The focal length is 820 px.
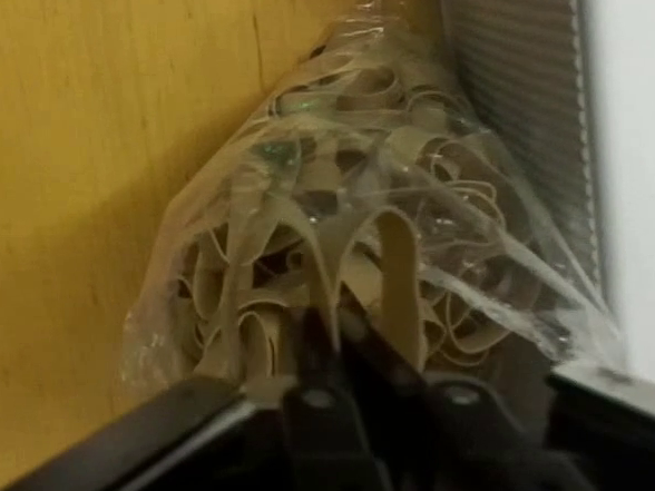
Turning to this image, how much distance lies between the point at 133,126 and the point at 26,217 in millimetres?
81

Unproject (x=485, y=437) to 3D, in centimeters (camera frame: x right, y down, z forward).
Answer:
(2.1, 2.6, 11.6)

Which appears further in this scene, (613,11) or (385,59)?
(385,59)

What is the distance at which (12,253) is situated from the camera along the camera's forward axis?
444 mm

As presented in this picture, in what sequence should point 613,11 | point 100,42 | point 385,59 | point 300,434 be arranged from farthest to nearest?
point 100,42
point 385,59
point 613,11
point 300,434

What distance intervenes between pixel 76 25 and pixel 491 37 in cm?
20.4

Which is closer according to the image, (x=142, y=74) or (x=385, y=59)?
(x=385, y=59)

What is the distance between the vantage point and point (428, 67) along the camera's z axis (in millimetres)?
365

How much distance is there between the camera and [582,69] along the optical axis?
0.917ft

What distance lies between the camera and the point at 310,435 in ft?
0.376

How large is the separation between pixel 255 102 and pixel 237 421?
1.071ft

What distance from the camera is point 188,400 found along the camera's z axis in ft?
0.403

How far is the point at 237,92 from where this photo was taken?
0.427 m

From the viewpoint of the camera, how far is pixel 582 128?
0.285 m

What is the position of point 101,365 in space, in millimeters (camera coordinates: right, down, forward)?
(-134, 72, 470)

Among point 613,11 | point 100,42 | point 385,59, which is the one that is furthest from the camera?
point 100,42

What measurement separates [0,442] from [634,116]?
0.394 m

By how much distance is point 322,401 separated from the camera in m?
0.125

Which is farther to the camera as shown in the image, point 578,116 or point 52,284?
point 52,284

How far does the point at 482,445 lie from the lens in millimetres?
113

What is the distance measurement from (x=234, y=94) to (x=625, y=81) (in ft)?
0.676

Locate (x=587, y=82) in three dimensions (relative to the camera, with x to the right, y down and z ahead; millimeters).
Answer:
(81, -51, 280)

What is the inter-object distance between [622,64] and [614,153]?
28 millimetres
